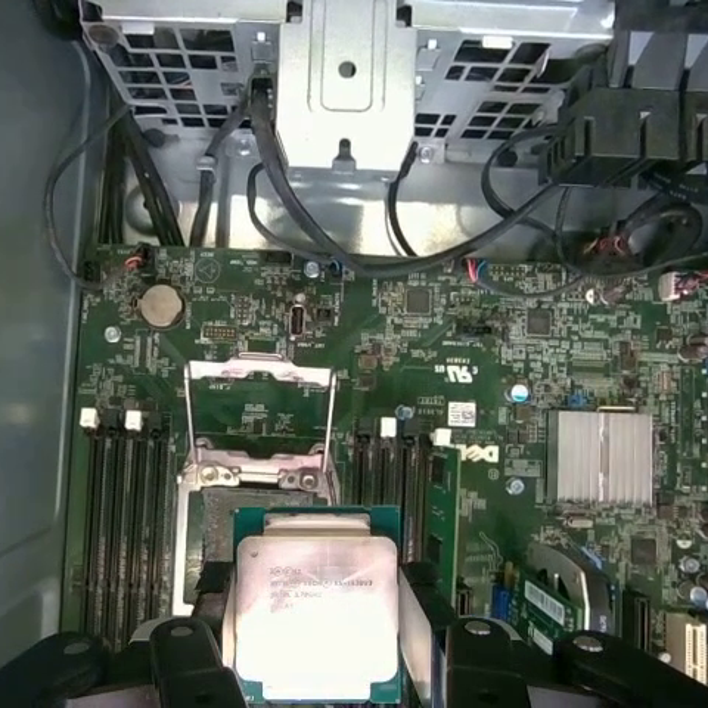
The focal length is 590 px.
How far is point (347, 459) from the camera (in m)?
0.276
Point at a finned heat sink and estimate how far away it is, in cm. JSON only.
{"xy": [605, 456], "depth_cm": 26.5}
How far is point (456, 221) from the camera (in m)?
0.296
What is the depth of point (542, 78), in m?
0.235
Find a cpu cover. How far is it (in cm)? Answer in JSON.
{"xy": [260, 400], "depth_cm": 27.9}
